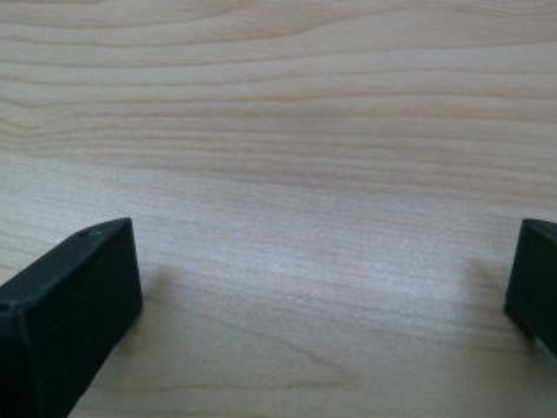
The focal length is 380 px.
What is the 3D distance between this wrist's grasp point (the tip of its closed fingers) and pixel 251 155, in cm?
3.2

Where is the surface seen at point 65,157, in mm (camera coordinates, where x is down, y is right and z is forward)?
(-16, -66, 120)

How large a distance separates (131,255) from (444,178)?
89mm

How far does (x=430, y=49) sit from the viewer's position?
0.14m

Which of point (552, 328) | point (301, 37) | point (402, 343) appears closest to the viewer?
point (552, 328)

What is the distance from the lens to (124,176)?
116 millimetres

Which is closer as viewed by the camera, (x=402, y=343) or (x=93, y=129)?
(x=402, y=343)

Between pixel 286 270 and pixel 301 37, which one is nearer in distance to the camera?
pixel 286 270

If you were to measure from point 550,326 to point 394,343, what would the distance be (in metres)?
0.03

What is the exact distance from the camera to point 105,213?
11.1 cm

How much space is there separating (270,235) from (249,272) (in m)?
0.01

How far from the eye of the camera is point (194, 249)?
0.10m

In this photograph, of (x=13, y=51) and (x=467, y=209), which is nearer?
(x=467, y=209)

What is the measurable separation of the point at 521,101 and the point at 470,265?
0.06 m

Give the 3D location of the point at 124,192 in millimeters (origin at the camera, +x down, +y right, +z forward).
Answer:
(-5, -45, 114)

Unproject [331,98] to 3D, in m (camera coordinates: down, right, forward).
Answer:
(-0.037, 0.018, 0.127)

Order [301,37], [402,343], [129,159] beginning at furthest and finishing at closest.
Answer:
1. [301,37]
2. [129,159]
3. [402,343]

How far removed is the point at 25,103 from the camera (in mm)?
130

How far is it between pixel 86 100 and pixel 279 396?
0.11 meters

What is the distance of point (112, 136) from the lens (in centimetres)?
12.3

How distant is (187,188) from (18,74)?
0.08 meters

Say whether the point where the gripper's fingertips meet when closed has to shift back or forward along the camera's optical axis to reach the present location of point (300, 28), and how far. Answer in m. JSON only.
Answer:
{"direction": "forward", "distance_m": 0.030}

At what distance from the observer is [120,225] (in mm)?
78

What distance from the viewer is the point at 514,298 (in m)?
0.09

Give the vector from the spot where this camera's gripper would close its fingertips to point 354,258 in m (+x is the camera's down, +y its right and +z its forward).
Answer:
(0.007, 0.008, -0.010)

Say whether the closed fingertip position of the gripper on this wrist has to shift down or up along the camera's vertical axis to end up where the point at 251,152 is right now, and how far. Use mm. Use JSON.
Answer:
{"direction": "up", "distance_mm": 24}

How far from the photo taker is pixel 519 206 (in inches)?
4.22
